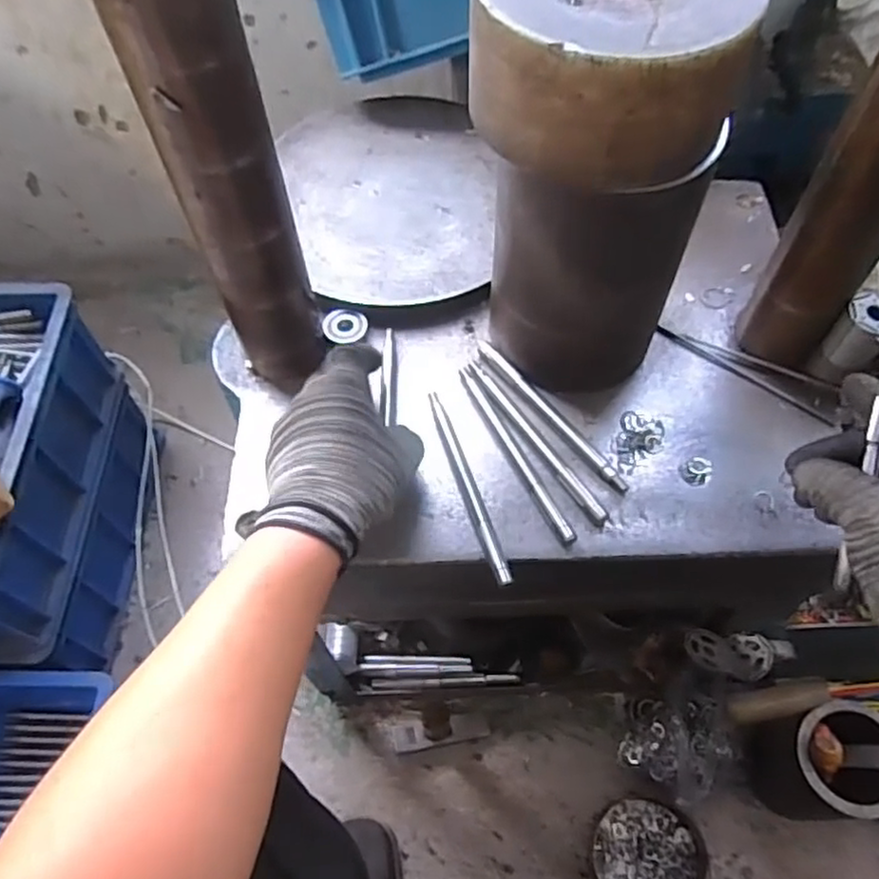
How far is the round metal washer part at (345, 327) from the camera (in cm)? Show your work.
Endpoints: (321, 327), (369, 327)
Real size ≈ 3.8 cm
Size in the image = 369 − 321 = 48 px
Focal length ≈ 680 px
Depth = focal length × real size ÷ size in the image = 680 × 3.8 ÷ 48 = 53.8 cm
